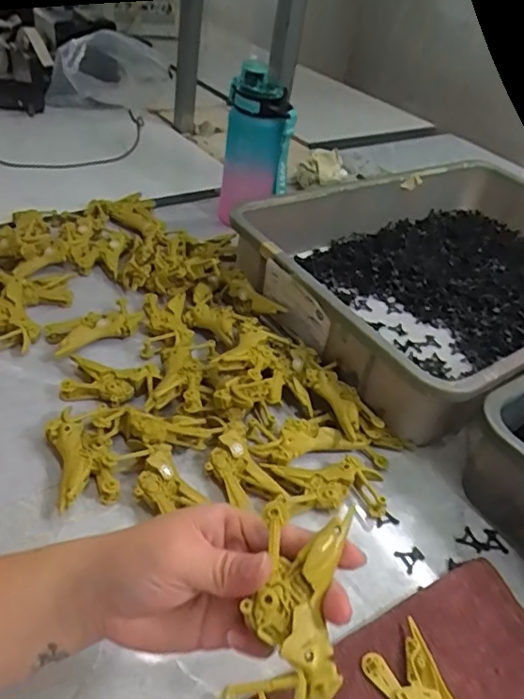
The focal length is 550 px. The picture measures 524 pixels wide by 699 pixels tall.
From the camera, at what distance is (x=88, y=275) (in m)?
0.693

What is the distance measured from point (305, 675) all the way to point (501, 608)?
236 millimetres

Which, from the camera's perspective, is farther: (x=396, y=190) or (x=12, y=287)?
(x=396, y=190)

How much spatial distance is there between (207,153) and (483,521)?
2.943 ft

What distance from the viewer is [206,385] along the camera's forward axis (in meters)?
0.546

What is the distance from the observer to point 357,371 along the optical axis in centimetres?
56.7

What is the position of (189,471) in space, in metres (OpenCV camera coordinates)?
(-0.066, 0.110, 0.502)

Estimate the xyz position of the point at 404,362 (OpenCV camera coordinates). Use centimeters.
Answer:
(12.6, 1.1, 49.2)

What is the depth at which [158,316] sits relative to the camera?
62.4 cm

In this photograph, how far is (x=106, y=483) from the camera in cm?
45.3

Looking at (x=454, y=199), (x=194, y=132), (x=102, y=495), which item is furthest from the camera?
(x=194, y=132)

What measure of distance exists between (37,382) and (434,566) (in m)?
0.405

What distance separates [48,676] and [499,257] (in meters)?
0.761

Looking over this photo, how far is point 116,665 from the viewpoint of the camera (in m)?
0.368

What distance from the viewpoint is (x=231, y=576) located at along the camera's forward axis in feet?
0.911

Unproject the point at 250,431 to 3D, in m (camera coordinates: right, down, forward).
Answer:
(-0.011, 0.077, 0.522)

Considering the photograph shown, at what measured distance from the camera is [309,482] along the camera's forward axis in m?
0.478

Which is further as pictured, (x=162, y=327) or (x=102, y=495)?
(x=162, y=327)

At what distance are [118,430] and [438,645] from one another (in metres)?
0.310

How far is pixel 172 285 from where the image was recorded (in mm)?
671

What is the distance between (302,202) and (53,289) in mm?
325

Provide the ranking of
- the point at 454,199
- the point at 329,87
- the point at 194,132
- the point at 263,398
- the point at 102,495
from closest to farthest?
the point at 102,495 < the point at 263,398 < the point at 454,199 < the point at 194,132 < the point at 329,87

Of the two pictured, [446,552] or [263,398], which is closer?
[446,552]
